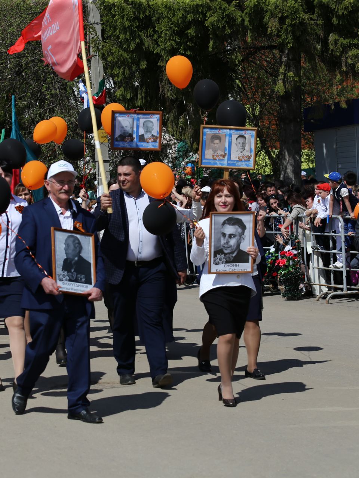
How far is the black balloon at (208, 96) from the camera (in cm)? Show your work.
Endpoints: (206, 79), (206, 110)
Physical span ~ 32.4 cm
Span in the image = 110 - 79 = 31 px
Focal length ~ 840 px
Depth = focal length * physical span / span in the image = 840 * 32.4 / 31 = 877.9 cm
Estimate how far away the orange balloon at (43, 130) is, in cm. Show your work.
Endpoints: (45, 119), (45, 143)
Physical span ~ 27.3 cm
Span in the image = 143 - 119 = 24 px
Depth = focal length * physical span / span in the image = 840 * 27.3 / 24 = 955.5 cm
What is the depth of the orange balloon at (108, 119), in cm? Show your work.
Endpoints: (120, 104), (105, 130)
Physical span ~ 33.0 cm
Span in the image = sqrt((120 - 105)**2 + (130 - 104)**2) = 30 px
Depth = focal length * physical span / span in the image = 840 * 33.0 / 30 = 924.0 cm
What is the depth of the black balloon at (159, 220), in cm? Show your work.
Endpoints: (159, 199), (159, 236)
Physical span ~ 28.4 cm
Span in the image = 236 - 199 = 37 px
Depth = focal length * physical span / span in the image = 840 * 28.4 / 37 = 644.8 cm
